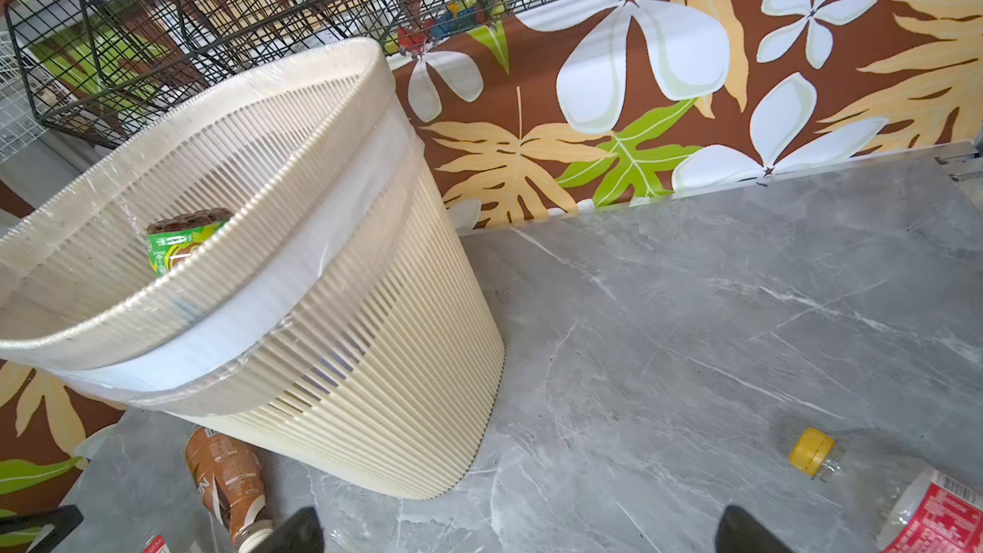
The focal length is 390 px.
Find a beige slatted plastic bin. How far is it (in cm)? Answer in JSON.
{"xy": [315, 337], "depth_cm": 20.3}
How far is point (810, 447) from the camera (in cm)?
27.4
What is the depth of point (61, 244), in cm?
27.4
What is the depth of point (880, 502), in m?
0.25
